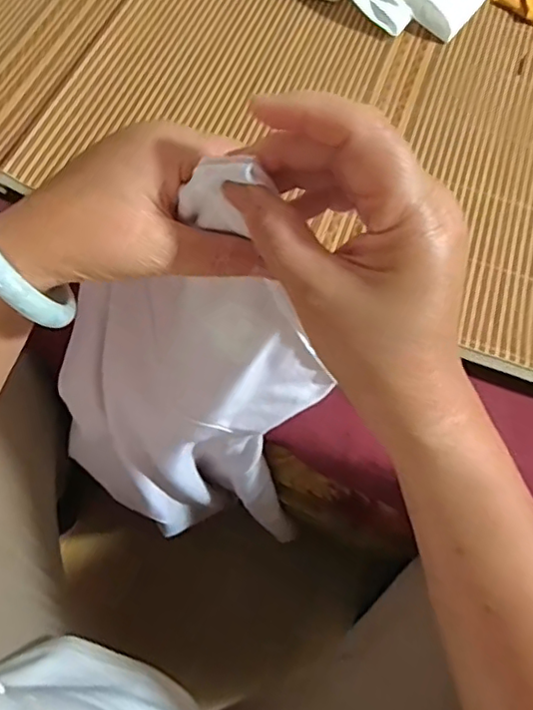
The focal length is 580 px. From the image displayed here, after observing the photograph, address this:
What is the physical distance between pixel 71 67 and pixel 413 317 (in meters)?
0.432

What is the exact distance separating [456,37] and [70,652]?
605mm

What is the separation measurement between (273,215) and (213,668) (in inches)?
26.52

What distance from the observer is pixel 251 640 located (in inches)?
29.50

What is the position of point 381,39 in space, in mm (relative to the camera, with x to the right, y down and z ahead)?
(112, -306, 519)

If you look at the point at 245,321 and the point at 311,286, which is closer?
the point at 311,286

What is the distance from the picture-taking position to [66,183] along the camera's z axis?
251mm

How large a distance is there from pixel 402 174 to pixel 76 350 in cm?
28.5

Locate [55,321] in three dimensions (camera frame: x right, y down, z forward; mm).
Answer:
(-103, -17, 278)

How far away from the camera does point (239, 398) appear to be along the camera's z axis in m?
0.385

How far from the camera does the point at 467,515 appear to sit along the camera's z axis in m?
0.248

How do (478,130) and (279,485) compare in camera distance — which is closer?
(478,130)

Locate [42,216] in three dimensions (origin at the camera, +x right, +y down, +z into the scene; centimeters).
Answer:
(-10.3, -6.4, 25.3)

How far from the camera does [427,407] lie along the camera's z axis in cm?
23.3

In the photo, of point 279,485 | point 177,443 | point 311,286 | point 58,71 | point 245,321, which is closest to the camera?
point 311,286

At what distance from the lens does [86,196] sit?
0.249 m

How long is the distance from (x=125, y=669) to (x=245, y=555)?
1.124 ft

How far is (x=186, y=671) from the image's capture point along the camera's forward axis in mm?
763

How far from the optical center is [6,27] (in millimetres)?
487

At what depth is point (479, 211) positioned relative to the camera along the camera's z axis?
47.9cm

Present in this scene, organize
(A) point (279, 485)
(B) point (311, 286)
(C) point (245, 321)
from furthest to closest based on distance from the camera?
(A) point (279, 485)
(C) point (245, 321)
(B) point (311, 286)

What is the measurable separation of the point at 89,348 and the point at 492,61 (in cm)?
45.5

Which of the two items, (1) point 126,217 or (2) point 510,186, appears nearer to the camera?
(1) point 126,217
